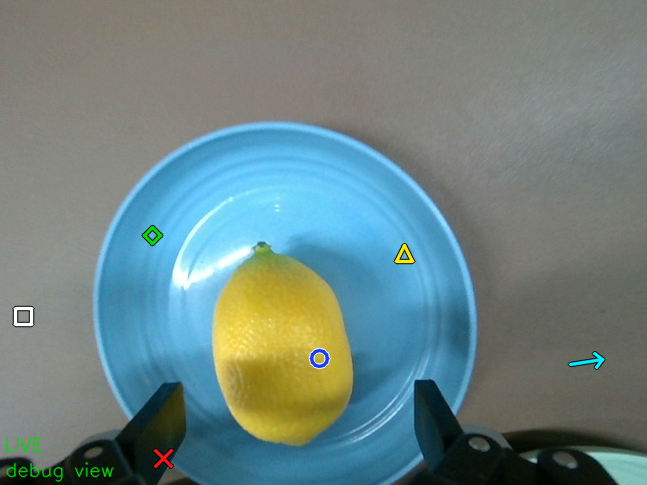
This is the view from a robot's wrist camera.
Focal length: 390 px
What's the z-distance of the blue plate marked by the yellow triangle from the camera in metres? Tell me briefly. It's roughly 0.189 m from the lens.
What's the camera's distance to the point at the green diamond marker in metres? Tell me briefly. Approximately 0.205 m.
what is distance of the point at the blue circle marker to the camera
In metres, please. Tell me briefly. It's roughly 0.154 m from the lens.
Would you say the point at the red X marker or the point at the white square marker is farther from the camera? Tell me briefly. Farther: the point at the white square marker
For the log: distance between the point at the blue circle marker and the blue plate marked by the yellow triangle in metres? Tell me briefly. Just about 0.067 m.
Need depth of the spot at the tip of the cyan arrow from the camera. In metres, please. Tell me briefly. 0.192 m or so.
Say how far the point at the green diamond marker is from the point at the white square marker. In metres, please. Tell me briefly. About 0.119 m apart.
